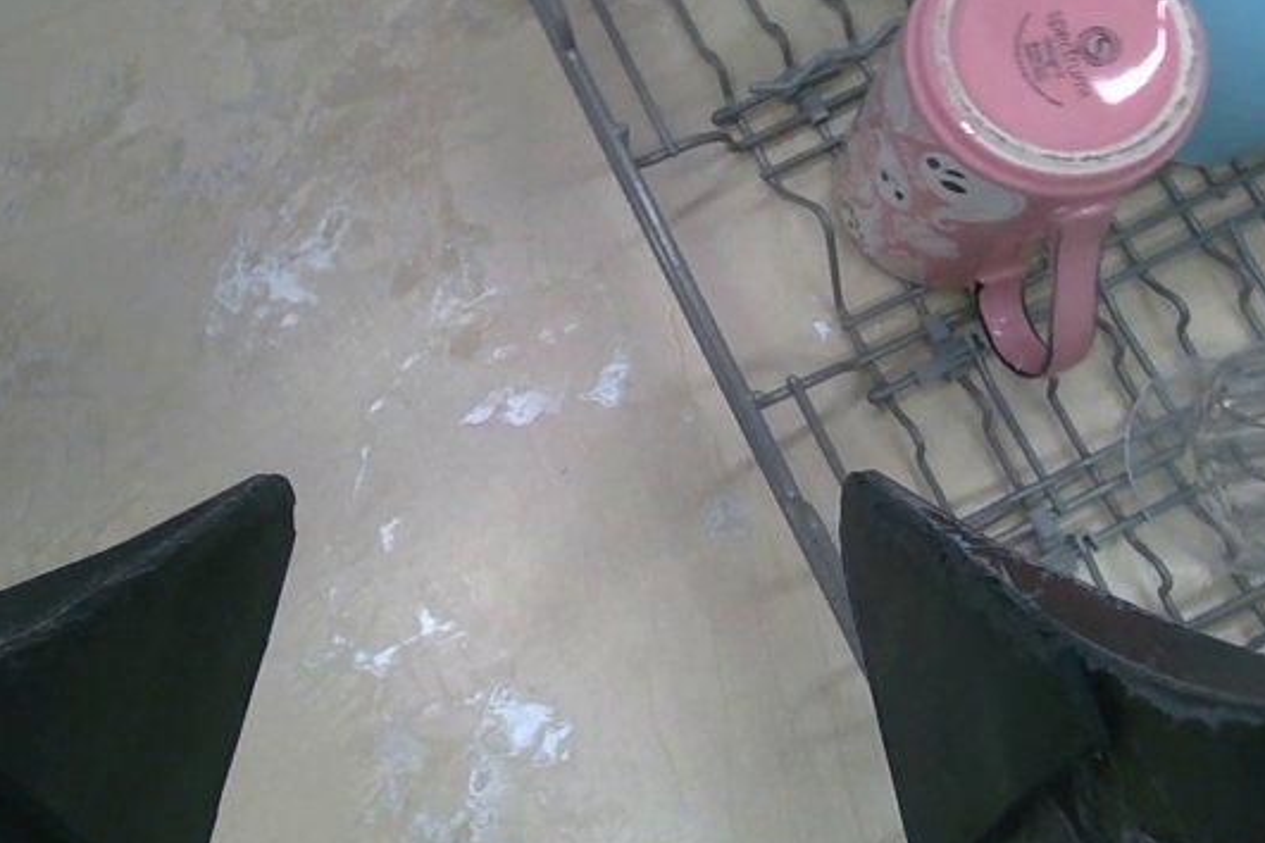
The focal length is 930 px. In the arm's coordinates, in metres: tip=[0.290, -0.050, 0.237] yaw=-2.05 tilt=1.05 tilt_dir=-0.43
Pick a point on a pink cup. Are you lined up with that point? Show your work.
Pink cup: at (1044, 77)
Going straight down, the gripper lands at: (633, 523)
Offset right in the image ≈ 0.123 m
Offset up in the image ≈ 0.121 m
Image right, in the arm's axes = (cos(yaw), sin(yaw)) = (cos(-2.05), sin(-2.05)) = (-0.461, -0.887)
Image up, in the arm's axes = (-sin(yaw), cos(yaw)) = (0.887, -0.461)
Move = offset right × image right + offset up × image up = 0.123 × (-0.461, -0.887) + 0.121 × (0.887, -0.461) = (0.051, -0.165) m
New position = tip + move = (0.290, -0.050) + (0.051, -0.165) = (0.341, -0.215) m
Length of the move = √(0.051² + (-0.165)²) = 0.173 m
Lined up (within 0.02 m)? 0.173 ≥ 0.02, so no
